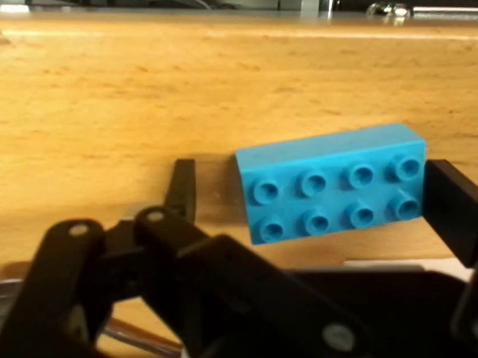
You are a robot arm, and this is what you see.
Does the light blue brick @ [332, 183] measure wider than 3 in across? No
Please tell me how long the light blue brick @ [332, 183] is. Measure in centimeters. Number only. 6.6
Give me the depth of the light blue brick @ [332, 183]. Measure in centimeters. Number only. 15.3
